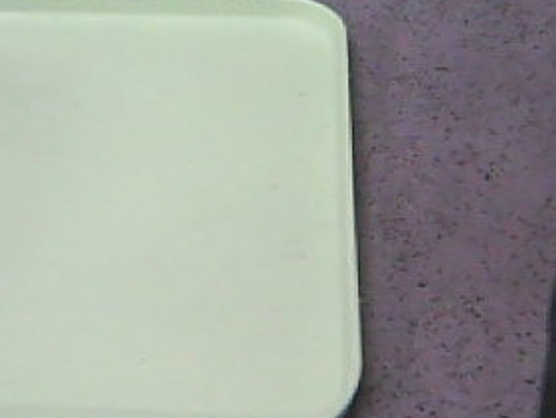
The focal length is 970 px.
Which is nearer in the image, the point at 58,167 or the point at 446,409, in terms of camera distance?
the point at 446,409

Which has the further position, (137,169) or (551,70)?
(551,70)

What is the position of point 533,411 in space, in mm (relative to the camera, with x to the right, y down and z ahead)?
(83, 65, 338)

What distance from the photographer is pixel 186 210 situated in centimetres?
40.0

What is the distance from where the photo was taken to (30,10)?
1.643ft

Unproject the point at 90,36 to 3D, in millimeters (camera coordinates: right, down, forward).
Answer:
(-96, -88, 488)

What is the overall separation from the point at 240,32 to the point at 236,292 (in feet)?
0.572

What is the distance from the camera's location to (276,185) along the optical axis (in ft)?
1.351

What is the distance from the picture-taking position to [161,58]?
47.5 centimetres

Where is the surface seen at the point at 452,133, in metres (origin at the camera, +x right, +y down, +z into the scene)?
(0.078, -0.034, 0.442)

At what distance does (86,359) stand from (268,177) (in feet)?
0.377

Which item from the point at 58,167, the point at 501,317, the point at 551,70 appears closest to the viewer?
the point at 501,317

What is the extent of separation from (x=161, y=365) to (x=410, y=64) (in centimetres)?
21.3

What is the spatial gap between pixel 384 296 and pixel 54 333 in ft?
0.401

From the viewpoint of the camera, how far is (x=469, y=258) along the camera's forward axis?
0.387 meters

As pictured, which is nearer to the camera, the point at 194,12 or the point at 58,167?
the point at 58,167

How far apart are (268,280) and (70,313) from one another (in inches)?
2.94

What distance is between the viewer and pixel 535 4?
1.710 feet

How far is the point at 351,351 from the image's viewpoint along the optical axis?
1.119ft

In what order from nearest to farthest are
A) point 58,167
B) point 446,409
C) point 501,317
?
1. point 446,409
2. point 501,317
3. point 58,167

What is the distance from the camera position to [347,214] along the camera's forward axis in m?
0.391

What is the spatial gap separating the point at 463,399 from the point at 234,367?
0.254 ft

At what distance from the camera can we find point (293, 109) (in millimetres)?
450
